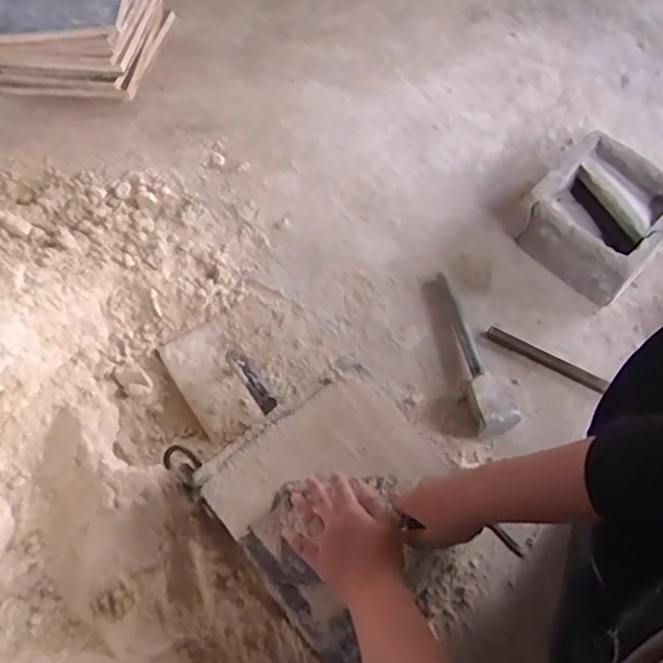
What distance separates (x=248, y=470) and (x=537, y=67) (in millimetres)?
965

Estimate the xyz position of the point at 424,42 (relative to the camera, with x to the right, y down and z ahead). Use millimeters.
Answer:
(182, -562, 1188)

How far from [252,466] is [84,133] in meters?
0.747

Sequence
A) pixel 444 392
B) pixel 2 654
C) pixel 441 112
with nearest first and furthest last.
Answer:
pixel 2 654
pixel 444 392
pixel 441 112

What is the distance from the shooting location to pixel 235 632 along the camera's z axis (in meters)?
0.713

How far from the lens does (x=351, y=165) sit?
3.391 feet

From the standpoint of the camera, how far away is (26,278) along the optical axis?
2.641ft

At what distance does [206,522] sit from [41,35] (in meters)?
0.825

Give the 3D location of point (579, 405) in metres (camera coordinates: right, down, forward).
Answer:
(0.357, 0.107, 0.852)

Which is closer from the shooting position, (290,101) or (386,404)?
(386,404)

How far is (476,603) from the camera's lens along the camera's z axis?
2.383 feet

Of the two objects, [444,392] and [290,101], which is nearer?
[444,392]

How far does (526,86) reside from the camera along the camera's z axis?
3.748ft

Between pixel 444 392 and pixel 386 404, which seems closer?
pixel 386 404

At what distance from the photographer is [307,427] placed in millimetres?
708

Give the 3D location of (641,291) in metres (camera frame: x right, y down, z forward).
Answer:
(0.500, -0.065, 0.955)

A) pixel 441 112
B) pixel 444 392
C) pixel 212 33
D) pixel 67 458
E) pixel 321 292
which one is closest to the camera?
pixel 67 458

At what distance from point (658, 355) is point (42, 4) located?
1070 millimetres

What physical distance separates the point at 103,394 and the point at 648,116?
3.548ft

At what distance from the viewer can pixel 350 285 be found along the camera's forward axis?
3.109 ft

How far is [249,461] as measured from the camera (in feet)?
2.249

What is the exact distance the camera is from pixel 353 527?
574 mm

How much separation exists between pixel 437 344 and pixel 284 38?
72.1 centimetres
